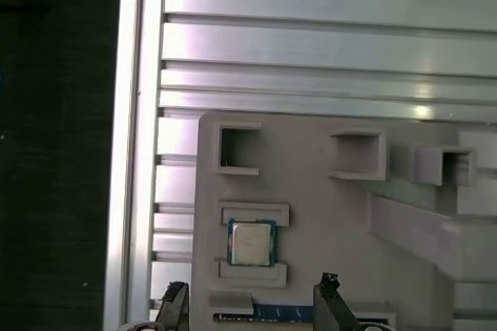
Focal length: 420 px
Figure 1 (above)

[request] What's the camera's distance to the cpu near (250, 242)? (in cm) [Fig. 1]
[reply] 32.7
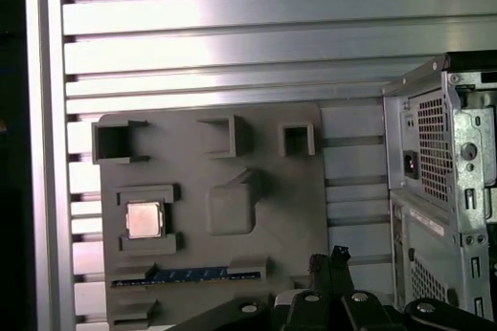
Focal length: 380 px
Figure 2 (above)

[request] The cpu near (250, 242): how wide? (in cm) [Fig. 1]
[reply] 3.7
